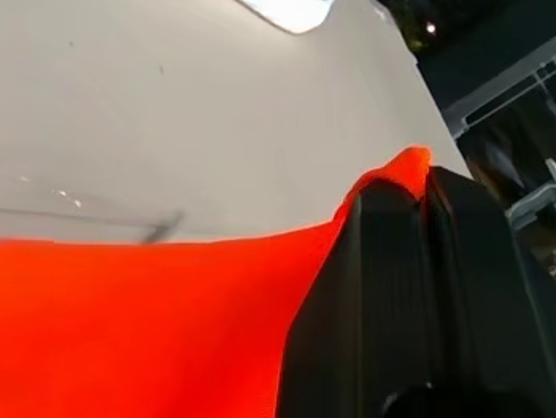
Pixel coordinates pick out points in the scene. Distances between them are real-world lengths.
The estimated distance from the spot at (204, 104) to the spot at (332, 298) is 31.2cm.
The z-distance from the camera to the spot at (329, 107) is 50.9cm.
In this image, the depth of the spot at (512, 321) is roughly 6.1cm.
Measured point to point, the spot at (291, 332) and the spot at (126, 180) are 23.0cm apart.
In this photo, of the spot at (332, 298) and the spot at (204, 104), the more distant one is the spot at (204, 104).
